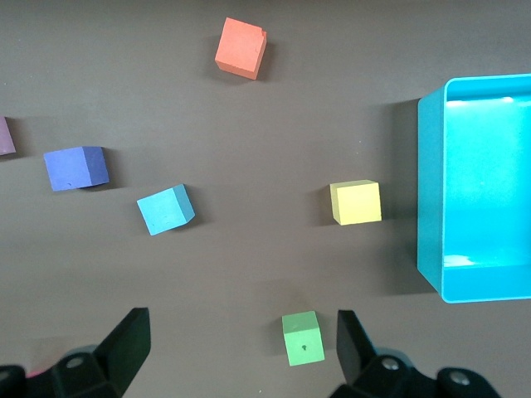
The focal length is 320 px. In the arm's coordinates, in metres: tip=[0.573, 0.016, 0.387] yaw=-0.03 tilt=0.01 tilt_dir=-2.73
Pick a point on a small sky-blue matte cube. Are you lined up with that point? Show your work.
Small sky-blue matte cube: at (167, 211)
Where the gripper would land: (261, 207)
Error right in the image ≈ -0.143 m
Error up in the image ≈ 0.005 m
Image right, in the arm's axes = (cos(yaw), sin(yaw)) = (cos(-0.03), sin(-0.03)) = (1.000, -0.030)
Image up, in the arm's axes = (-sin(yaw), cos(yaw)) = (0.030, 1.000)
Move = error right · image right + error up · image up = -0.143 · (1.000, -0.030) + 0.005 · (0.030, 1.000) = (-0.143, 0.009) m
Target = tip + move = (0.573, 0.016) + (-0.143, 0.009) = (0.430, 0.025) m
Length of the move = √((-0.143)² + 0.009²) = 0.143 m
Lined up (within 0.02 m)? 0.143 ≥ 0.02, so no
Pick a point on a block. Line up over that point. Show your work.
Block: at (242, 41)
Where the gripper would land: (261, 207)
Error right in the image ≈ -0.023 m
Error up in the image ≈ 0.249 m
Image right, in the arm's axes = (cos(yaw), sin(yaw)) = (cos(-0.03), sin(-0.03)) = (1.000, -0.030)
Image up, in the arm's axes = (-sin(yaw), cos(yaw)) = (0.030, 1.000)
Move = error right · image right + error up · image up = -0.023 · (1.000, -0.030) + 0.249 · (0.030, 1.000) = (-0.016, 0.250) m
Target = tip + move = (0.573, 0.016) + (-0.016, 0.250) = (0.557, 0.266) m
Length of the move = √((-0.016)² + 0.250²) = 0.251 m
Lined up to begin with (within 0.02 m)? 0.251 ≥ 0.02, so no
